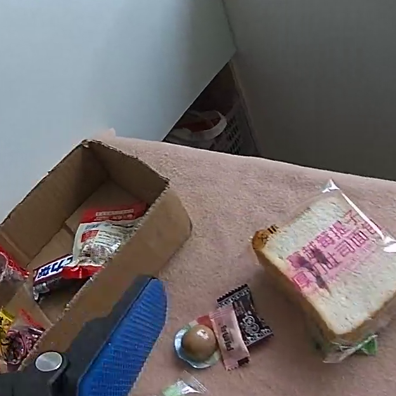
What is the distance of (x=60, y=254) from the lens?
16.43 inches

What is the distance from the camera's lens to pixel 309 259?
26.5cm

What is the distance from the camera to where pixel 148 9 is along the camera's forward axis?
0.614 m

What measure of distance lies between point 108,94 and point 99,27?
0.106m

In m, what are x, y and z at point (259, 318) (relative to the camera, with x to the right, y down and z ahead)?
(0.044, 0.092, 0.286)

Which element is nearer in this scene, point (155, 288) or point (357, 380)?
point (155, 288)

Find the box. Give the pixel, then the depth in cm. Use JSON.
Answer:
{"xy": [153, 230], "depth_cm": 32.7}

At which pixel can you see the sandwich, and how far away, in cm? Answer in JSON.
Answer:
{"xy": [337, 269], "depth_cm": 25.4}

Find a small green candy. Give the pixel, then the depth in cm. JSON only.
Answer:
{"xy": [178, 391], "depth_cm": 27.6}

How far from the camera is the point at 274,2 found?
693mm

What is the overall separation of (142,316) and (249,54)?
2.669ft

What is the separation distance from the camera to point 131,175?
404 mm

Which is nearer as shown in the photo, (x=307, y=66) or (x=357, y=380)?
(x=357, y=380)

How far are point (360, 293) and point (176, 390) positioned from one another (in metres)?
0.158

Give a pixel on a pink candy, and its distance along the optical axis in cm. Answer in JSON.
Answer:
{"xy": [230, 339], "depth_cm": 28.1}

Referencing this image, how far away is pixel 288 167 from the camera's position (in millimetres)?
381

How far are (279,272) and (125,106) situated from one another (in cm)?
44.7

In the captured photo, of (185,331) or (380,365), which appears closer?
(380,365)

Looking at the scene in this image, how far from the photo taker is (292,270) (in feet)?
0.868

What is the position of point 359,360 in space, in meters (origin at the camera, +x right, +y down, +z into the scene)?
(0.106, 0.117, 0.240)

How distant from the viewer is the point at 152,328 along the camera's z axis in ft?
0.364
